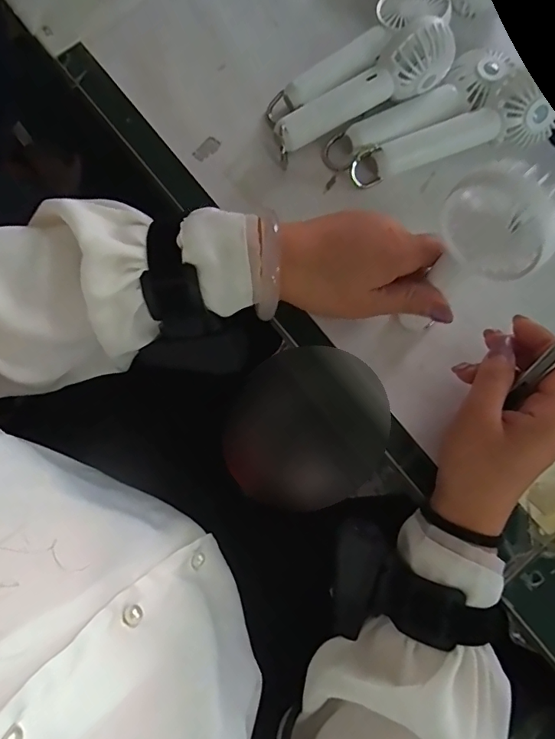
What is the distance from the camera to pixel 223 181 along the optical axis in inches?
14.91

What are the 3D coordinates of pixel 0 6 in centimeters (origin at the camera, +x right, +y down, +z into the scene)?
(-46.0, -60.3, 78.4)

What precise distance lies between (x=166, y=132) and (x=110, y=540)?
0.312 meters

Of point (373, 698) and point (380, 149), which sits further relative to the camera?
point (380, 149)

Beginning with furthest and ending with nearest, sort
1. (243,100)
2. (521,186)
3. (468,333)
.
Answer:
(243,100) > (468,333) > (521,186)

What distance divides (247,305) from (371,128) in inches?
7.08

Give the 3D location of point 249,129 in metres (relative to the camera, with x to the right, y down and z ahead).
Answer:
(-0.022, -0.194, 0.382)

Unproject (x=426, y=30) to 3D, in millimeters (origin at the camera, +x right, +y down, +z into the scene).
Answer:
(106, -243, 339)

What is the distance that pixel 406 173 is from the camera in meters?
0.370

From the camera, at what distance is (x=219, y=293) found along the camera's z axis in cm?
29.2

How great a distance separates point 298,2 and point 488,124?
200 millimetres

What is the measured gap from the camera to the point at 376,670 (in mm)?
286

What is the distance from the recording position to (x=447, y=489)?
0.290 metres

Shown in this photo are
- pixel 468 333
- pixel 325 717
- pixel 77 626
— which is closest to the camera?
pixel 77 626

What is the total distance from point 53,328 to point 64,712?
7.97 inches

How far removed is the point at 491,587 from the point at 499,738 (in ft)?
0.260

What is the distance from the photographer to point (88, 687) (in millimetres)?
190

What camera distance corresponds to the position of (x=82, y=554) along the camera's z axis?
0.218 m

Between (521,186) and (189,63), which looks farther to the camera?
(189,63)

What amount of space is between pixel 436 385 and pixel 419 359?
0.89 inches

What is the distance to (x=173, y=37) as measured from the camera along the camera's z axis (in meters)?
0.397

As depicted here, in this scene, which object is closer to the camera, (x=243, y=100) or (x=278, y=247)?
(x=278, y=247)

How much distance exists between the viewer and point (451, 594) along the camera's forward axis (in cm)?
27.5
